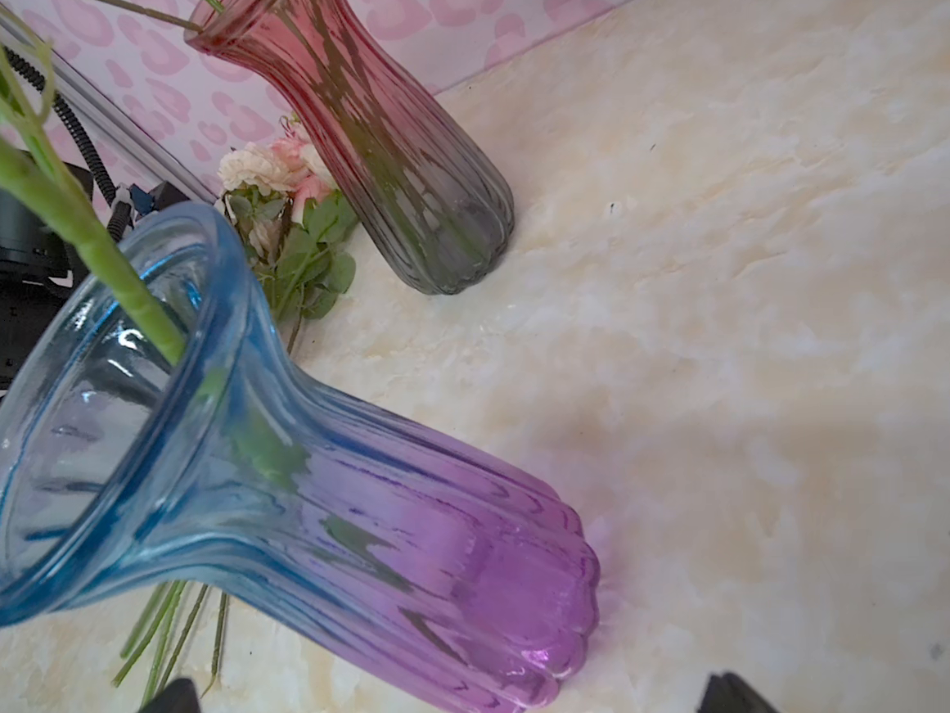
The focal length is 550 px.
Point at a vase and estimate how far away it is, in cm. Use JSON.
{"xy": [216, 471], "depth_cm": 11.0}
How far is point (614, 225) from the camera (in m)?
0.353
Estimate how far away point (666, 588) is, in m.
0.242
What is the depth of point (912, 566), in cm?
19.9
